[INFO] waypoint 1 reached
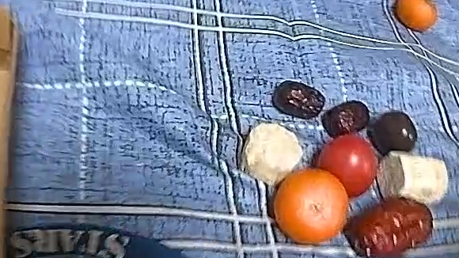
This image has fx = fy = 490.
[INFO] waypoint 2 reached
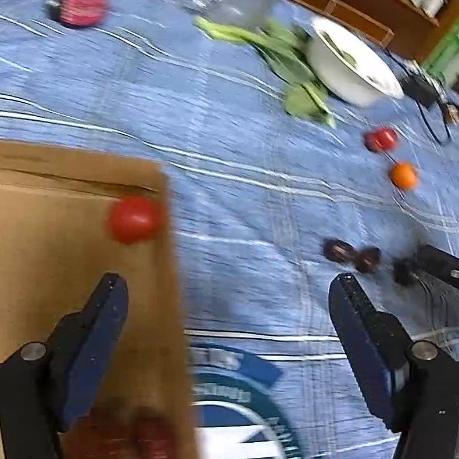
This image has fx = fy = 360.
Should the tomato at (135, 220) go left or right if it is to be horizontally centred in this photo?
right
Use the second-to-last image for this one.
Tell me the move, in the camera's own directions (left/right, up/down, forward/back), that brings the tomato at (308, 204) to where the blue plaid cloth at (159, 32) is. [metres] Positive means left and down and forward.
[0.08, -0.09, 0.07]
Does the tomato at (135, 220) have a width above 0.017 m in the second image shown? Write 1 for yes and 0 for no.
1
